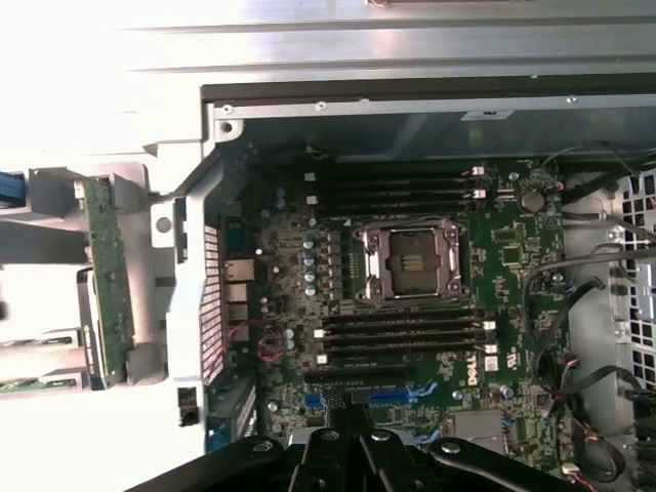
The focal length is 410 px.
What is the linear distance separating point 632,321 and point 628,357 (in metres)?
0.034

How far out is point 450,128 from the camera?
28.2 cm

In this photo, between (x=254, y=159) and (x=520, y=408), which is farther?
(x=520, y=408)

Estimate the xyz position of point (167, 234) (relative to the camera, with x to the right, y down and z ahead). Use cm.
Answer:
(-8.9, -0.9, 22.5)

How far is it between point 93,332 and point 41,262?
0.078 meters

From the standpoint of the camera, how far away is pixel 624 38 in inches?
15.41

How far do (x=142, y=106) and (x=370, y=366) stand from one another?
26.8 cm

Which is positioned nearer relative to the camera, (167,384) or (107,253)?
(107,253)

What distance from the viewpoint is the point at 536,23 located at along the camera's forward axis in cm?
39.2

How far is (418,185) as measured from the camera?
363 mm

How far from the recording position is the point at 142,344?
0.359 meters

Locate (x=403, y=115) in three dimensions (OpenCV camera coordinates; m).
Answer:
(0.048, -0.086, 0.256)

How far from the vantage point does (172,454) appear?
368mm

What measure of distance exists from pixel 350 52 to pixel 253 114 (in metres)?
0.221

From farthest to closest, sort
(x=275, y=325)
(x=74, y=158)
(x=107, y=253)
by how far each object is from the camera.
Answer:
(x=74, y=158) > (x=275, y=325) > (x=107, y=253)

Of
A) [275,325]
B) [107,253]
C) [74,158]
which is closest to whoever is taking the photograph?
[107,253]

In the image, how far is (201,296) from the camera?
0.215 m

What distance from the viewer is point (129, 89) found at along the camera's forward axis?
1.260 ft

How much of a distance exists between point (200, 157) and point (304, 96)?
0.065 meters

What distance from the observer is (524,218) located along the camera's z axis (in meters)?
0.368

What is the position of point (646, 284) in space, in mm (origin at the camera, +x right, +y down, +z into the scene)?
(230, 24, 288)

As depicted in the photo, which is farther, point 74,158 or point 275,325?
point 74,158
